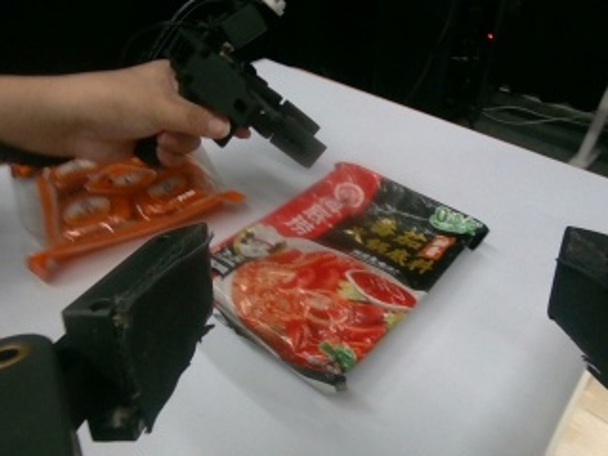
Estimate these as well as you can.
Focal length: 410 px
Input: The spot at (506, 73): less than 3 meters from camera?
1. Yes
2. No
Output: 1. Yes
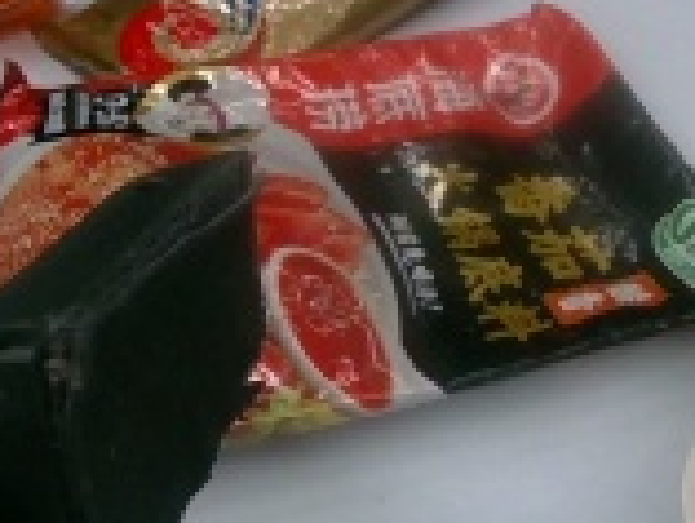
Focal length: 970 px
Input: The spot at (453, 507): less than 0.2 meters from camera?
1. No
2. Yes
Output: 1. No
